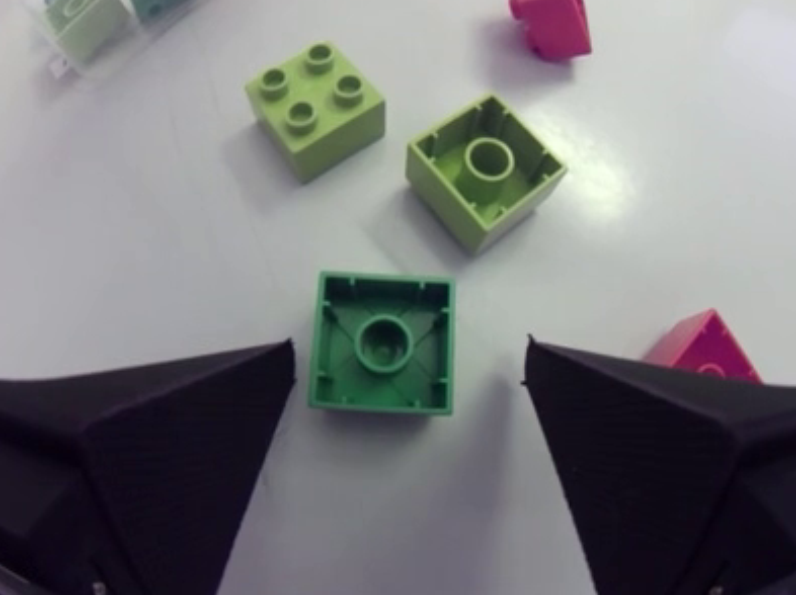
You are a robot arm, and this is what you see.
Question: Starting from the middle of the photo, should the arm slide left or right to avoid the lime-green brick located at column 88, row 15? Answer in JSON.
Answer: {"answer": "right"}

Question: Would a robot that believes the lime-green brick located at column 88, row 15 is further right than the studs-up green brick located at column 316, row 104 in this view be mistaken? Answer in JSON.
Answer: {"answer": "yes"}

